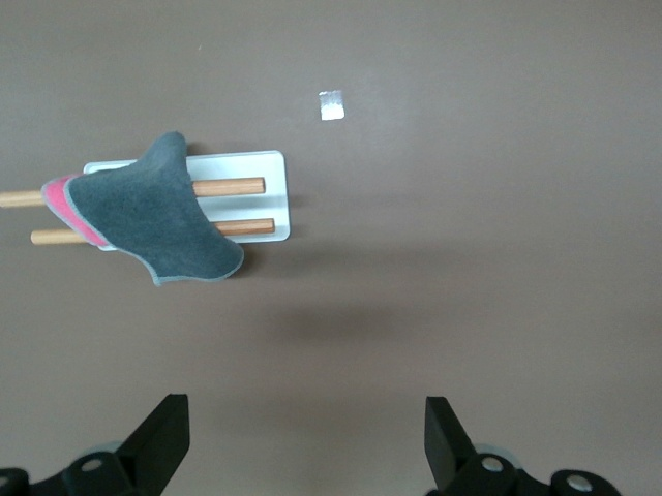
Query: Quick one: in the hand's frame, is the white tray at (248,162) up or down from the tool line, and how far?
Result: Up 14.1 cm.
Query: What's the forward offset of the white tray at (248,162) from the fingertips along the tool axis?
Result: Approximately 32.2 cm.
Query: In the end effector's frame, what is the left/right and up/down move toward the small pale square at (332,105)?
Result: Right 0.8 cm; up 20.4 cm.
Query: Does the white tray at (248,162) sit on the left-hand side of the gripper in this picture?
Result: yes
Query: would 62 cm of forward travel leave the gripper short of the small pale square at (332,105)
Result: no
